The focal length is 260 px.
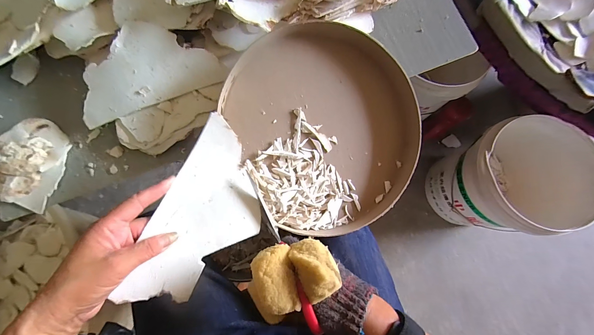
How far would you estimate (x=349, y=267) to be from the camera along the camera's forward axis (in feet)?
1.26

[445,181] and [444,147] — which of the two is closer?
[445,181]

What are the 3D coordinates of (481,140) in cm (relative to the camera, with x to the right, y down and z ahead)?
(47.4, -7.0, 66.6)

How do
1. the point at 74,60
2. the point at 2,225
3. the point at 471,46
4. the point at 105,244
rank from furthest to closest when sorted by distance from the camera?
the point at 2,225 → the point at 471,46 → the point at 74,60 → the point at 105,244

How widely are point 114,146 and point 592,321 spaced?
1.34m

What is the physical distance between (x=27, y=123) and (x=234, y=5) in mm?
360

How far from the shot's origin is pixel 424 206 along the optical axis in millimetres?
915

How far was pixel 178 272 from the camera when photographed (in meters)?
0.28

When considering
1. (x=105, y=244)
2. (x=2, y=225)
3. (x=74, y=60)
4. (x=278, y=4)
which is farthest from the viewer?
(x=2, y=225)

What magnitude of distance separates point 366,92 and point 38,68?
1.780 feet

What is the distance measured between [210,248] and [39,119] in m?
0.36

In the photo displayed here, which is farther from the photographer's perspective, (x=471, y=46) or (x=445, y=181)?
(x=445, y=181)

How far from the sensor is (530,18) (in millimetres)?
646

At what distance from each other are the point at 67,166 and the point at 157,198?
0.758ft

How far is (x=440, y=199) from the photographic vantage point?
0.84 metres

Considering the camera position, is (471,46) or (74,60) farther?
(471,46)

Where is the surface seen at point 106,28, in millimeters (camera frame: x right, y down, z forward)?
(-289, -211, 393)

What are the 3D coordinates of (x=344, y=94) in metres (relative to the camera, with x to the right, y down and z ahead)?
(0.077, -0.116, 0.415)

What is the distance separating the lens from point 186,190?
0.30m

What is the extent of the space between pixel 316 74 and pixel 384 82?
4.28 inches

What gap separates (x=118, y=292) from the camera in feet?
0.85

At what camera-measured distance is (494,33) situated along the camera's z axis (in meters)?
0.64

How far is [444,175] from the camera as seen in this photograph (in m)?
0.81
